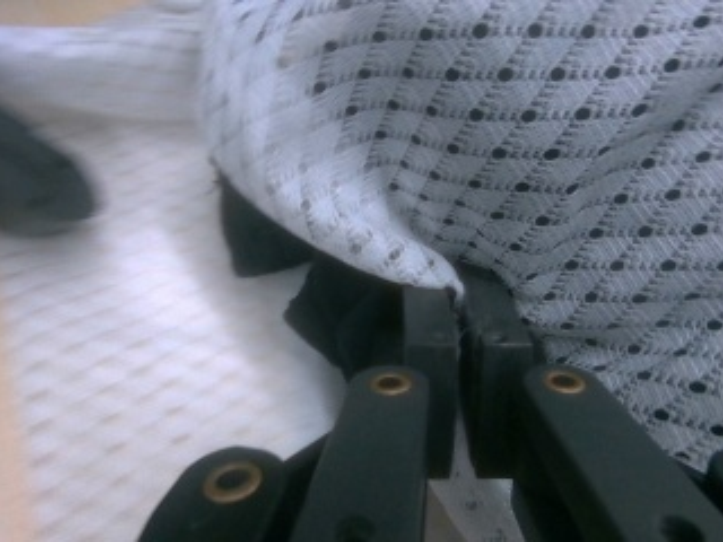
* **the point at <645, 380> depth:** 8.1 centimeters.
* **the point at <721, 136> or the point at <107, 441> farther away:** The point at <107, 441>.
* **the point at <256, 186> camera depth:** 9.4 centimeters.
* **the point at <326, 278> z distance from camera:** 11.3 centimeters.
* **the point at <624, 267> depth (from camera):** 8.0 centimeters.
